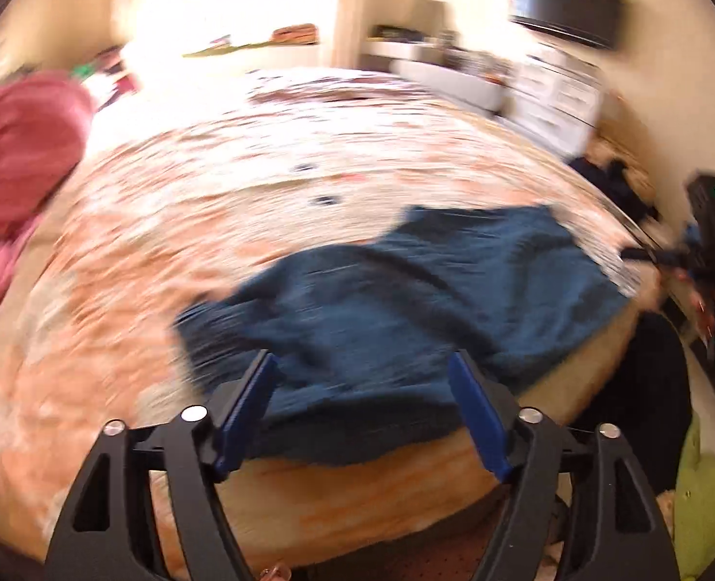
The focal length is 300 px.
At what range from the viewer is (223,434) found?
6.7 cm

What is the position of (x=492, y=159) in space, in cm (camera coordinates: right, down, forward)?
(27.5, -26.6, 52.1)

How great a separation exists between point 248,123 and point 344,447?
698 mm

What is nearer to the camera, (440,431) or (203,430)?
(203,430)

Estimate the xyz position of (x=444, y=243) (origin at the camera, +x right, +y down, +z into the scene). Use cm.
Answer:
(8.8, -4.8, 29.2)

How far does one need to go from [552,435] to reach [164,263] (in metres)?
0.327

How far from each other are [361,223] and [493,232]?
154mm

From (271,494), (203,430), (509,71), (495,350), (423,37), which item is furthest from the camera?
(423,37)

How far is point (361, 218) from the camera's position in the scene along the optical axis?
33.3 cm

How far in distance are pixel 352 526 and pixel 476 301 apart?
0.197m

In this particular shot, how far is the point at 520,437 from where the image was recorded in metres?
0.066

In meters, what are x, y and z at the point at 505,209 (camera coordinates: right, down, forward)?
(0.196, -0.106, 0.350)

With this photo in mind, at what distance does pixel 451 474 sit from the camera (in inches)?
6.24

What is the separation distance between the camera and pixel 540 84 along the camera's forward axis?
3.438 feet

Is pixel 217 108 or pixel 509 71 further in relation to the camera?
pixel 509 71

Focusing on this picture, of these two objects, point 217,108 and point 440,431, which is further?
point 217,108

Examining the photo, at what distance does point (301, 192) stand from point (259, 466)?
0.322m

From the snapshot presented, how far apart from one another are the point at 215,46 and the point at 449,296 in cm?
301.1

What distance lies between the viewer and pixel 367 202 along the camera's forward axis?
0.357 meters

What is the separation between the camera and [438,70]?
1.628 metres

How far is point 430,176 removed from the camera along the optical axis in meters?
0.432

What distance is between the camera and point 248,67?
206.4cm

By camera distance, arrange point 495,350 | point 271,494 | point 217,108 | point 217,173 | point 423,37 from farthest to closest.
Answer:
point 423,37 > point 217,108 > point 217,173 > point 495,350 > point 271,494
